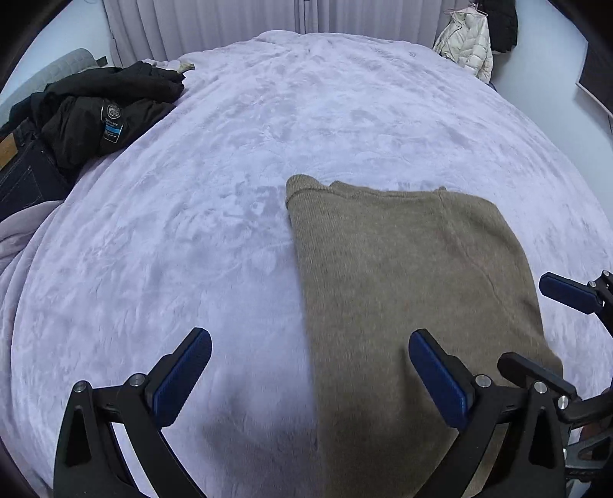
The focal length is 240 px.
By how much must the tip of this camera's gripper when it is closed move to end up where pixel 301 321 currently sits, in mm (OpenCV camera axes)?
(-5, 13, 53)

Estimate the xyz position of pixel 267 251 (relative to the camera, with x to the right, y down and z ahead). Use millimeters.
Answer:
(-37, -9, 213)

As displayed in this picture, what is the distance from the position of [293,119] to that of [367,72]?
1.093 ft

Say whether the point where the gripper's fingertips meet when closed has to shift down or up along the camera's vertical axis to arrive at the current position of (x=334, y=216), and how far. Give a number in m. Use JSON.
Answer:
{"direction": "up", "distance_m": 0.069}

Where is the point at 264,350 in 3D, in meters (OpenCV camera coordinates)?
(-0.034, 0.068, 0.172)

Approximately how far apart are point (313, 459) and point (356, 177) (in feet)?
0.903

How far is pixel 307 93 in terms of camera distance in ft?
1.205

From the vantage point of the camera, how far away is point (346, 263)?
0.158m

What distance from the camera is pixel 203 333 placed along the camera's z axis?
10.4 centimetres

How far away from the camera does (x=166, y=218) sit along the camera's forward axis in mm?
237

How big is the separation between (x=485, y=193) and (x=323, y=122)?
25.0cm

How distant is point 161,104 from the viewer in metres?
0.358

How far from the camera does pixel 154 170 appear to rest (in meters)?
0.282

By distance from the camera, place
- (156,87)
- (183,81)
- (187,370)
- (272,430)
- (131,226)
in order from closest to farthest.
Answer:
(187,370) → (272,430) → (131,226) → (156,87) → (183,81)

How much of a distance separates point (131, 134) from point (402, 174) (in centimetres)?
50.5

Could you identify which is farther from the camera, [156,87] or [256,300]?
[156,87]

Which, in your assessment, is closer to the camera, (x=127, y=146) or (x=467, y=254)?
(x=467, y=254)

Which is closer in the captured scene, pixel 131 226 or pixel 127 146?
pixel 131 226

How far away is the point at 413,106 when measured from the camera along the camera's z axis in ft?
1.087

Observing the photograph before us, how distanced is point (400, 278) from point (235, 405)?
15.4 centimetres

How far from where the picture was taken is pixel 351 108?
0.331 m

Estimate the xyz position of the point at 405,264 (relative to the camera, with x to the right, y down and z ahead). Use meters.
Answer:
(0.072, 0.002, 0.164)

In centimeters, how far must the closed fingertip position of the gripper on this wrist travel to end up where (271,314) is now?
6.4

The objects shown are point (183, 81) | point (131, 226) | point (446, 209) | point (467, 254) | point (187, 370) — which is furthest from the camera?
point (183, 81)

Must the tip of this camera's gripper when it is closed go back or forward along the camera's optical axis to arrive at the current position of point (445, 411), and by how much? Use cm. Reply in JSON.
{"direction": "back", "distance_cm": 6.6}

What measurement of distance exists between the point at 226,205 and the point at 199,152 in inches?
4.88

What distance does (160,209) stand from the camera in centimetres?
24.4
